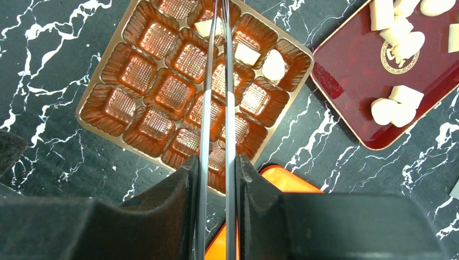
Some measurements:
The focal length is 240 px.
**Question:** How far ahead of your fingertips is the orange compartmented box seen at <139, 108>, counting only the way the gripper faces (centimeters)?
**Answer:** about 9.2 centimeters

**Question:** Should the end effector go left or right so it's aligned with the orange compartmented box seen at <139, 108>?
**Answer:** left

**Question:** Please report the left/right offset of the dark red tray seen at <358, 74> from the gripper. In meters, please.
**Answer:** right 0.180 meters

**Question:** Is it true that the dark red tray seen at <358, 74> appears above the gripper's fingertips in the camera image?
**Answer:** yes

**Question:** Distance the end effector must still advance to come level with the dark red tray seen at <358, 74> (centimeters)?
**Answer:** about 17.2 centimeters

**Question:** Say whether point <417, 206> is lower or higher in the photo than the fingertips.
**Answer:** lower

